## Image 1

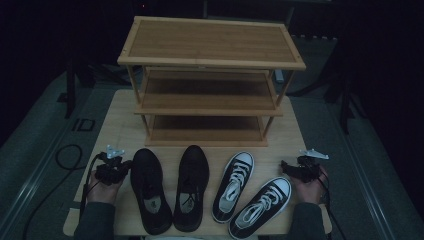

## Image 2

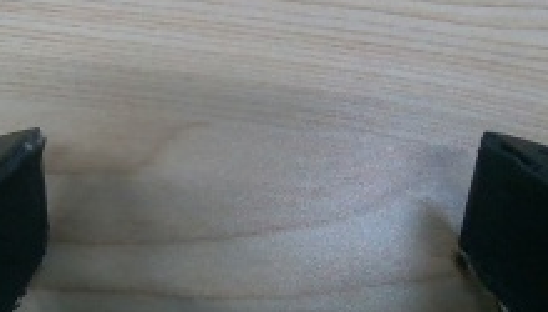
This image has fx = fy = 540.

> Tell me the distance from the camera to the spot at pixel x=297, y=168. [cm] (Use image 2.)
11.2 cm
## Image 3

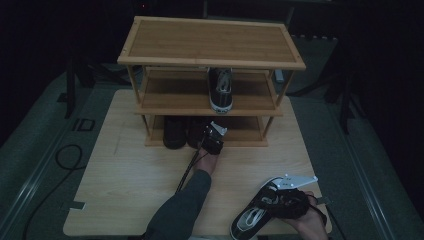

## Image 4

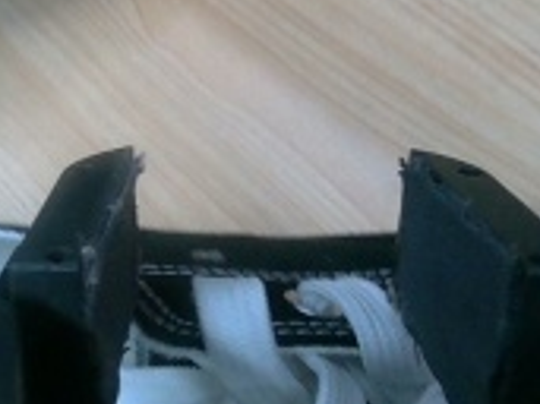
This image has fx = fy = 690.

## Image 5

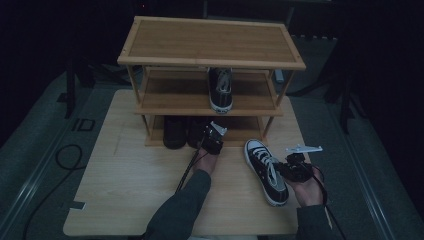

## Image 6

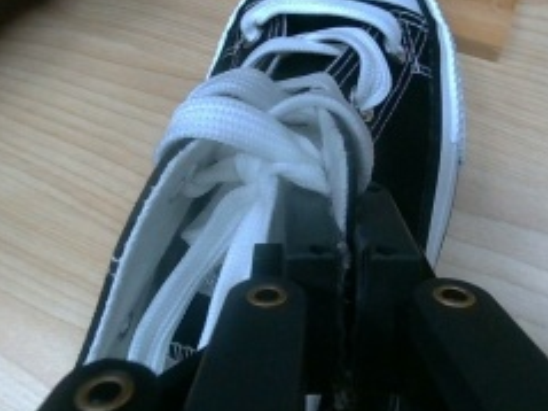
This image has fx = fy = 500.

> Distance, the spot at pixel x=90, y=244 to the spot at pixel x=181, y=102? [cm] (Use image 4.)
14.3 cm
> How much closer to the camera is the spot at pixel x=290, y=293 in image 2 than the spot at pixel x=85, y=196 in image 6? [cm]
10.7 cm
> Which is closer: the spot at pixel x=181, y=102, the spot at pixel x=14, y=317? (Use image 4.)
the spot at pixel x=14, y=317
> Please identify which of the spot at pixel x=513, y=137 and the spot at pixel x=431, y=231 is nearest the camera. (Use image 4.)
the spot at pixel x=431, y=231
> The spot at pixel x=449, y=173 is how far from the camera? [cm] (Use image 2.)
11.5 cm
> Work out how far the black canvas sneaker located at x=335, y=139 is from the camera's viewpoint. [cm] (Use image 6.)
11.1 cm
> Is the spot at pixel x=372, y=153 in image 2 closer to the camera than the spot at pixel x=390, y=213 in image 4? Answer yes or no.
yes
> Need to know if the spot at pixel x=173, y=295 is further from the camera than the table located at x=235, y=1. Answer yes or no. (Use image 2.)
no
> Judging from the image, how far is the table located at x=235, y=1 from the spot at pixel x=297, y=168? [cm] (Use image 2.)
4.5 cm
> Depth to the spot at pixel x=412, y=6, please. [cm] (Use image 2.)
13.4 cm
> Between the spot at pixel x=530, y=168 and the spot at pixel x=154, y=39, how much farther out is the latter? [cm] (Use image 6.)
4.4 cm
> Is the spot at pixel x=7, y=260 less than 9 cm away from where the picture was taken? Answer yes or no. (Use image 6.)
no
